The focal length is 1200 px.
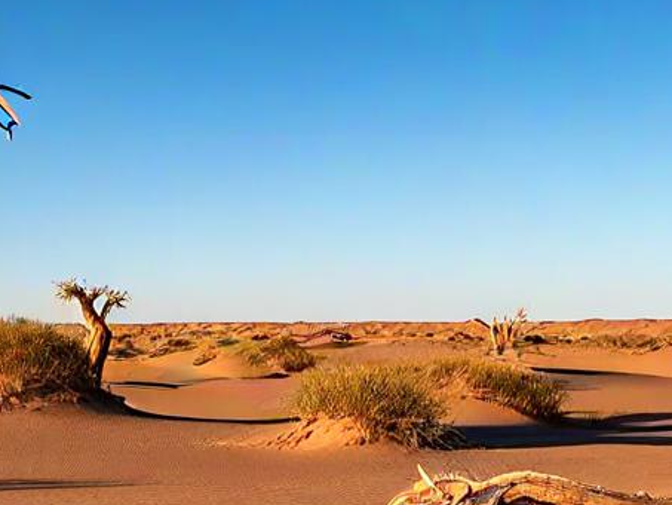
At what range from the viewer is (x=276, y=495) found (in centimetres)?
1604

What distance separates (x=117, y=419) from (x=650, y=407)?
15.7 m

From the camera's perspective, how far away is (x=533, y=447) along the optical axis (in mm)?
21951

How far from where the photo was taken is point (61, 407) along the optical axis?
24023 mm

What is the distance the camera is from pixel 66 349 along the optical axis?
2544cm

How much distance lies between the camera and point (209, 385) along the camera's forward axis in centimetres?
3501

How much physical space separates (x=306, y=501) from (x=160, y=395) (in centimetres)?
1882

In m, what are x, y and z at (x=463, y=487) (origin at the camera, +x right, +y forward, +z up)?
(0.94, 8.67, -1.73)

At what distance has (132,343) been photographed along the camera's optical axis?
2812 inches

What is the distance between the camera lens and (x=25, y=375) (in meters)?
24.4

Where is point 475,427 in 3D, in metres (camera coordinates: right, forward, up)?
(2.92, 24.72, -3.65)

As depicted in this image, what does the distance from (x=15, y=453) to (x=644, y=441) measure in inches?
487

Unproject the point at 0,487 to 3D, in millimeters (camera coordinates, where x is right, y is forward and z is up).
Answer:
(-4765, 16952, -3358)

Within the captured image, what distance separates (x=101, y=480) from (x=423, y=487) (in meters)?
10.0

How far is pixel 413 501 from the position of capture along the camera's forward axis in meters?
9.05

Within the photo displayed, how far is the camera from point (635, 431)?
88.1ft
